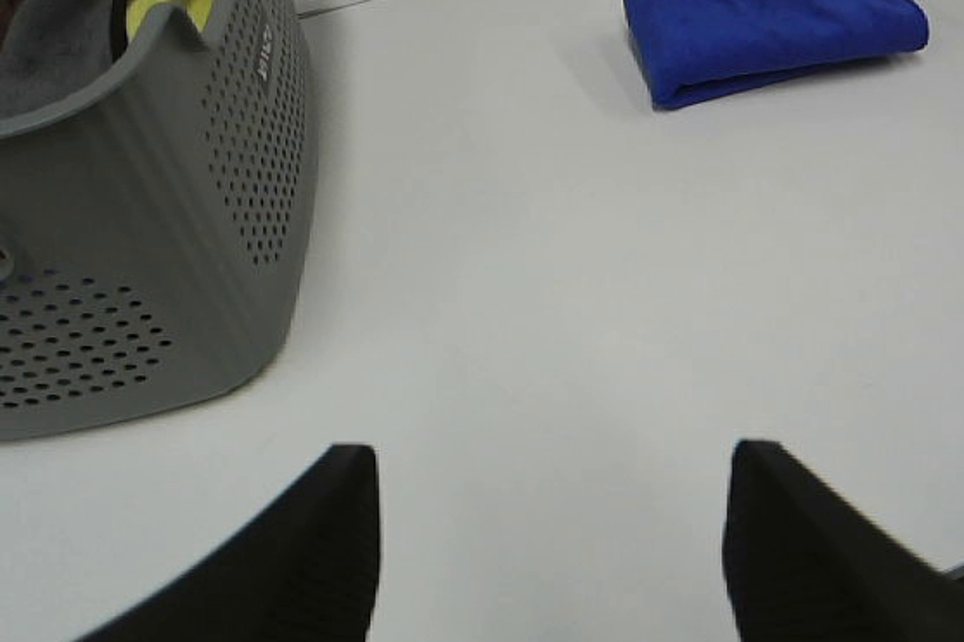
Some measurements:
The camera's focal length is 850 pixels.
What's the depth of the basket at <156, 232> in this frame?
The camera sees the basket at <156, 232> at a depth of 354 mm.
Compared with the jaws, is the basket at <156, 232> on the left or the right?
To line up with the basket at <156, 232>, the gripper must shift left.
